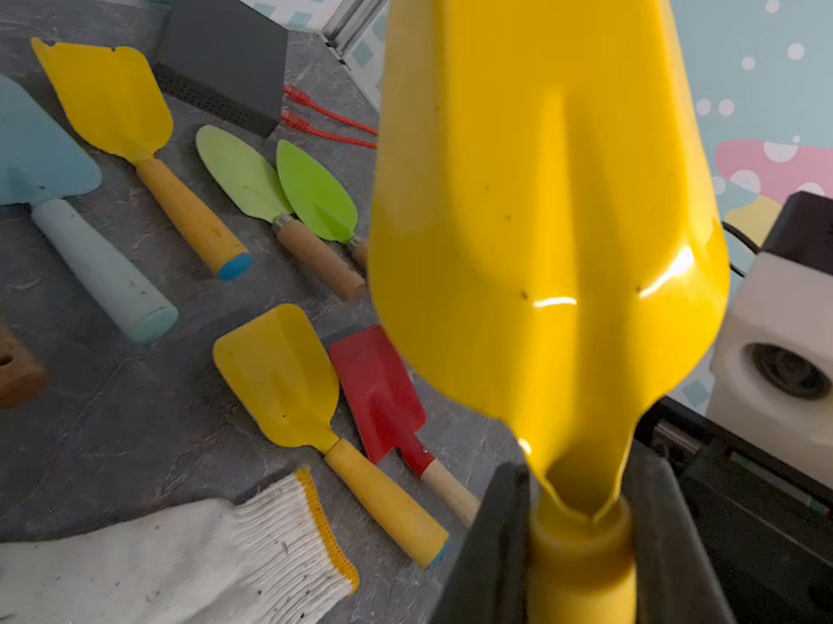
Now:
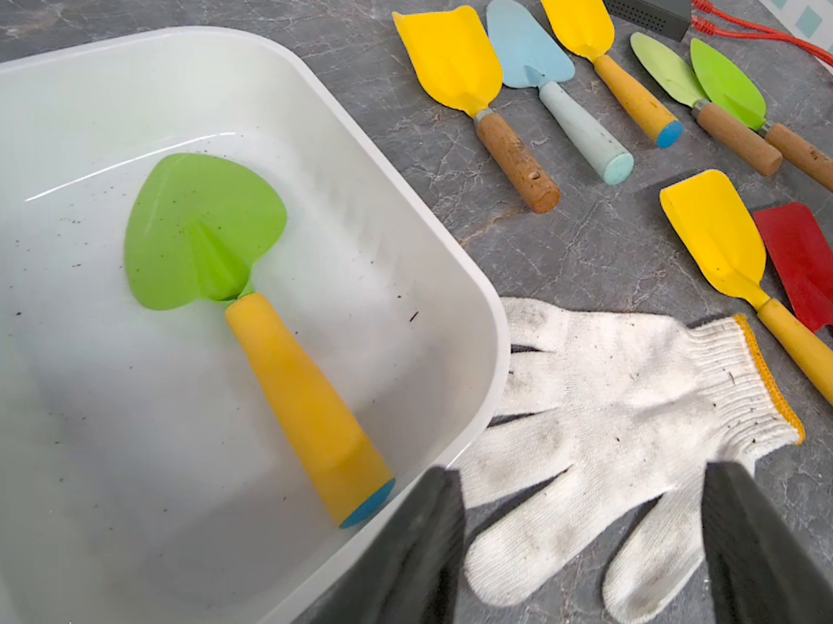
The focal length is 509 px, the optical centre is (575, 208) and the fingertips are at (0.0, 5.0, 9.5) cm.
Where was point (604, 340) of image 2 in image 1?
[107, 565]
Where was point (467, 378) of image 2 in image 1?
out of view
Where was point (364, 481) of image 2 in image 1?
out of view
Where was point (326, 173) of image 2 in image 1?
out of view
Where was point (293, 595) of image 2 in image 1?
out of view
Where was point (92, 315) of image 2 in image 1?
out of view
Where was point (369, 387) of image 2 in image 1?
out of view
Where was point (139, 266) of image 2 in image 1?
out of view
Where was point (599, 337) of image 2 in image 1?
[100, 564]
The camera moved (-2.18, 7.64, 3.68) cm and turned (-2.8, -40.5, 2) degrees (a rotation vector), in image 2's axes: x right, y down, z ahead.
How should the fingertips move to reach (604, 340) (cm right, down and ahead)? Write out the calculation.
Same point in image 1: (107, 565)
Lens distortion: small, but non-square pixels can throw off triangulation
Depth by eye ≈ 29.7 cm
Right of the camera ≈ 1.7 cm
Down from the camera ≈ 7.3 cm
From the fingertips = (right, down, depth) − fingertips = (1.7, 7.3, 29.7) − (0.0, 5.0, 9.5) = (1.7, 2.3, 20.2) cm
Between the fingers? no
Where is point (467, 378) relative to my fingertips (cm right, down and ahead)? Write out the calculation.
Same point in image 1: out of view, so can't triangulate
Depth by eye ≈ 23.3 cm
Right of the camera ≈ -4.9 cm
Down from the camera ≈ 7.3 cm
From the fingertips = (right, down, depth) − fingertips = (-4.9, 7.3, 23.3) − (0.0, 5.0, 9.5) = (-4.9, 2.3, 13.8) cm
Between the fingers? no
